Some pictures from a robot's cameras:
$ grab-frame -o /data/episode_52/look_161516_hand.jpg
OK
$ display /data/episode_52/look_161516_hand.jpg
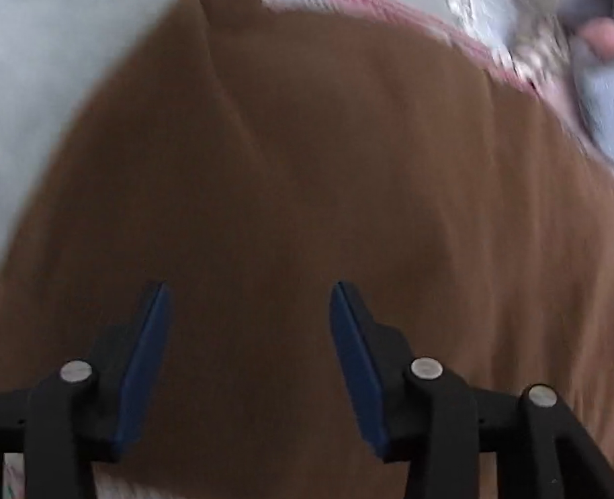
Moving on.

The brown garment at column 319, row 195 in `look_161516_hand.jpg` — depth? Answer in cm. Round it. Approximately 23 centimetres.
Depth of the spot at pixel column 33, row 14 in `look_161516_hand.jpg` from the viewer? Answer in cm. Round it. Approximately 23 centimetres.
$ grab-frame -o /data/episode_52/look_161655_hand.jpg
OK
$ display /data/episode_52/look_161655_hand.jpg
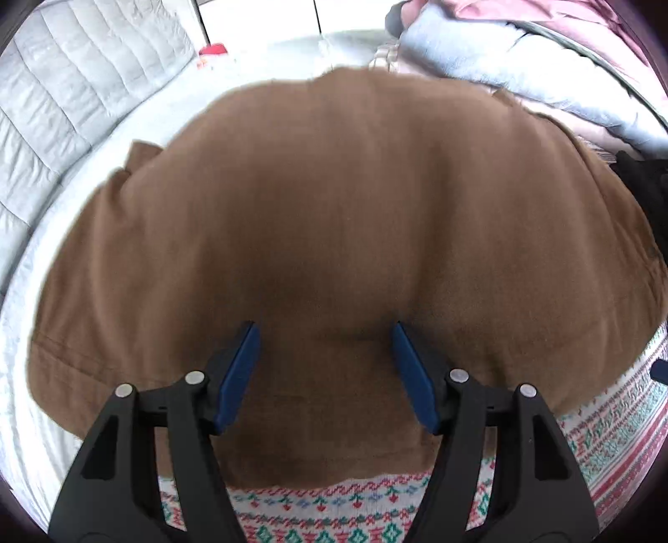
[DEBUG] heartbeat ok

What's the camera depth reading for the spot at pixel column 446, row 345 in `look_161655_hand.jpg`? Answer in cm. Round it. Approximately 10 centimetres.
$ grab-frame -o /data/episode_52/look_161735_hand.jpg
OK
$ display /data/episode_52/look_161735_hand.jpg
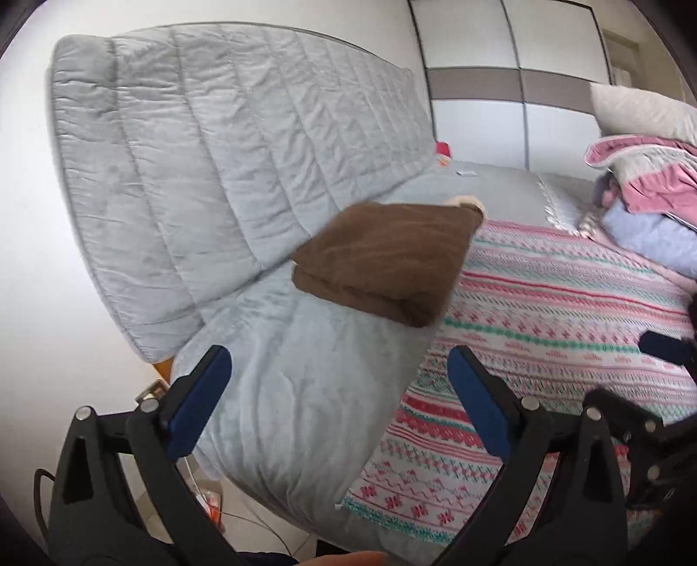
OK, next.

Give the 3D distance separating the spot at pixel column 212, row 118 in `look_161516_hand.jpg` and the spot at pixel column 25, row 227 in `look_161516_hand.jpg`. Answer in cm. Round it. Approximately 12 centimetres.
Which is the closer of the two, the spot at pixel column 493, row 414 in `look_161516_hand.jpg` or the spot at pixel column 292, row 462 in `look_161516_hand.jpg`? The spot at pixel column 493, row 414 in `look_161516_hand.jpg`.
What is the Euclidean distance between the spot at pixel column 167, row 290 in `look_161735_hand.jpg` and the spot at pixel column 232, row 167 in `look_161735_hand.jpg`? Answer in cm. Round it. Approximately 25 centimetres.
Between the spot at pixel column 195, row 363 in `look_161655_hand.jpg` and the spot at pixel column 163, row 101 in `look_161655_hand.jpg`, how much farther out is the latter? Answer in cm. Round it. Approximately 47 centimetres.
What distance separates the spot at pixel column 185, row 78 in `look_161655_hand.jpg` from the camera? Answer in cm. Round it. Approximately 73 centimetres.
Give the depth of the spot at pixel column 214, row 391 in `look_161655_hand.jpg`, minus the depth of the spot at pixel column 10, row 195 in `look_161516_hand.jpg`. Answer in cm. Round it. -13 centimetres.
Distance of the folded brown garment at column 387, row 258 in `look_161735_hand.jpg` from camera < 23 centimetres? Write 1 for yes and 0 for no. 0
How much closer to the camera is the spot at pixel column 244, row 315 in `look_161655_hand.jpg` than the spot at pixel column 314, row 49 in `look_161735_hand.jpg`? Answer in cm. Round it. 47 centimetres.
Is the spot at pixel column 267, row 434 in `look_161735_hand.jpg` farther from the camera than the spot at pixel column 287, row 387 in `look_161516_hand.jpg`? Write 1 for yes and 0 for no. 1
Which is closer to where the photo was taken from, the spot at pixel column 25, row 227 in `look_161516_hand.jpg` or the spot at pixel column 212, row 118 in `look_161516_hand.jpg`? The spot at pixel column 25, row 227 in `look_161516_hand.jpg`.
